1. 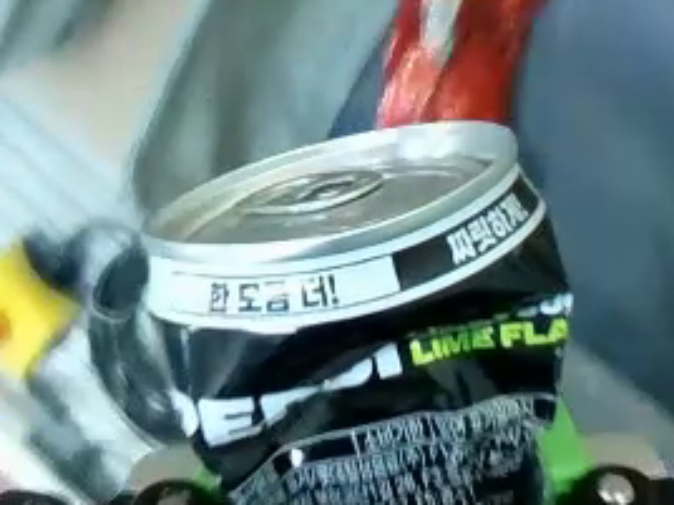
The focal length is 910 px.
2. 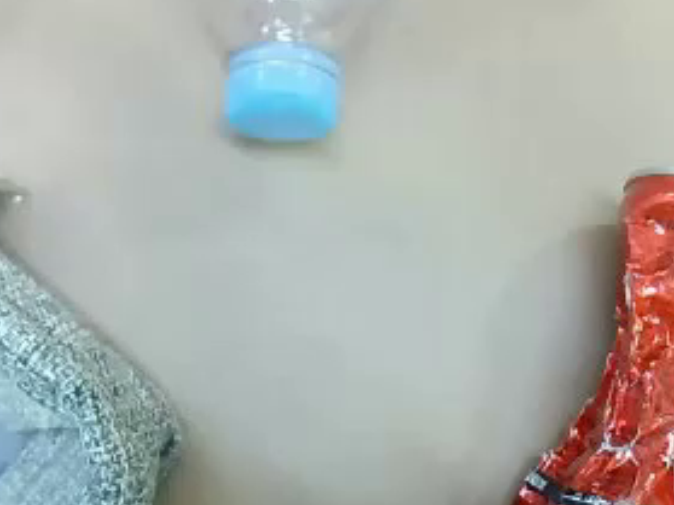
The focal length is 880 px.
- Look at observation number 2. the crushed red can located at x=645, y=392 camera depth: 219 millimetres
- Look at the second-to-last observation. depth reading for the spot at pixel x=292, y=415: 114 millimetres
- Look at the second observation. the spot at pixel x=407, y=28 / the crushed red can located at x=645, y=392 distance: 138 millimetres
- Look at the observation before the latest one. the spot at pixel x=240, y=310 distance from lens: 112 millimetres
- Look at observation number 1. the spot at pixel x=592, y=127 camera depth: 324 millimetres
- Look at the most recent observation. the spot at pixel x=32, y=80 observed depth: 260 millimetres
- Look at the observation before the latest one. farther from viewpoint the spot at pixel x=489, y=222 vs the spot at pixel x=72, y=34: The spot at pixel x=72, y=34
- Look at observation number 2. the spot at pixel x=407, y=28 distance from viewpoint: 279 millimetres
